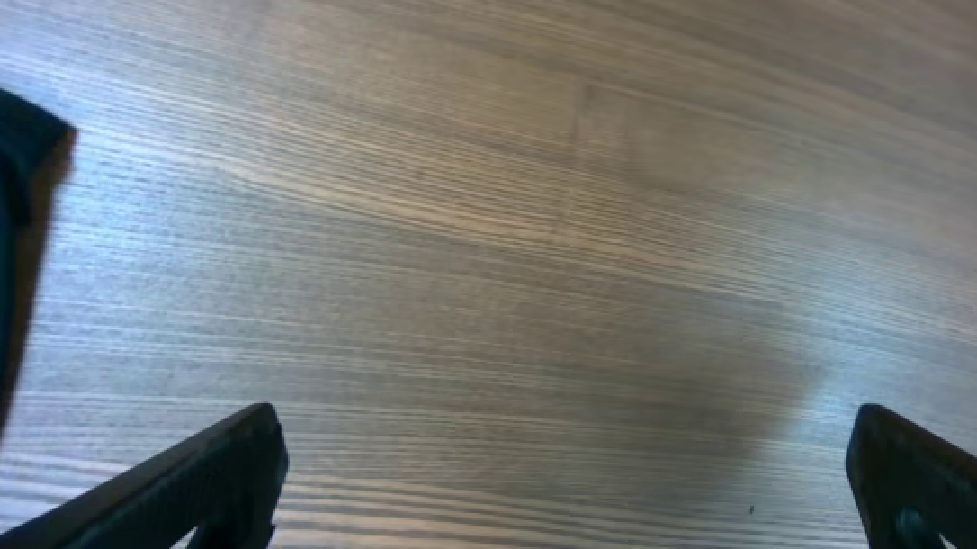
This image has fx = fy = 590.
(1) What move in the plane normal to the approach direction makes the tool tip face the limp black fabric garment at 33,132 head-on (mm)? No need to be exact.
Solution: Jog 214 mm to the left and 4 mm up.
(2) gripper pushed 100 mm where it points... still short of the limp black fabric garment at 33,132? (Y/N)
Solution: Y
